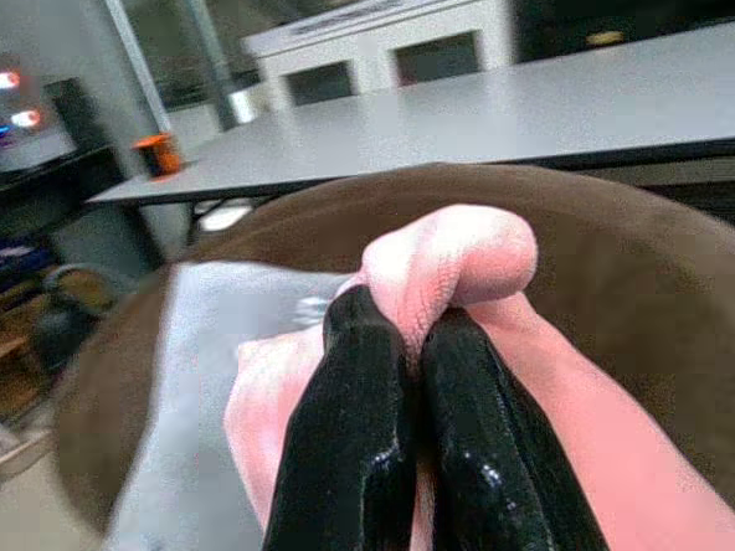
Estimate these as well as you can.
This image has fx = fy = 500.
range to pixel [152, 431] ... 20.9 inches
spatial distance pixel [155, 487] to pixel [380, 262] ... 20.0 inches
pixel [374, 402] depth value ... 2.5 inches
pixel [380, 262] camera range ... 3.6 inches
pixel [374, 402]–pixel [625, 281] distance ... 17.5 inches
pixel [152, 431] → pixel [699, 160] length ... 25.3 inches
pixel [155, 487] compared to pixel [477, 421], nearer ... pixel [477, 421]
pixel [625, 281] distance from lens ... 17.6 inches
